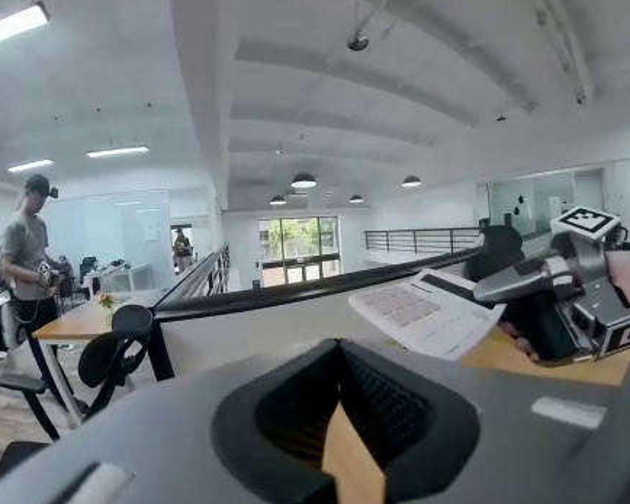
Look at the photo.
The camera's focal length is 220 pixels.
Which object lies further away from the lens, the spot near <427, 313> or the spot at pixel <338, 103>?
Answer: spot at pixel <338, 103>
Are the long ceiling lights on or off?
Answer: The long ceiling lights are on.
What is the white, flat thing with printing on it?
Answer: A printed sheet or booklet
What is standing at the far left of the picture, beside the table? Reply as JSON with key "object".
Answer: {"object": "person wearing a cap"}
